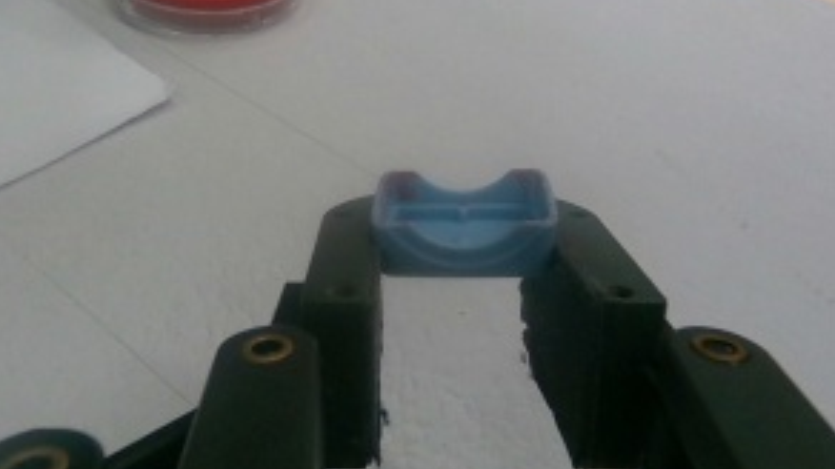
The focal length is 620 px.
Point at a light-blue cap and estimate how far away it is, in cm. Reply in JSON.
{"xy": [458, 221], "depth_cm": 7.9}
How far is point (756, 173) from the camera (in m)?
0.24
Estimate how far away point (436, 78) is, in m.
0.25
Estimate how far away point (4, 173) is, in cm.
18.6
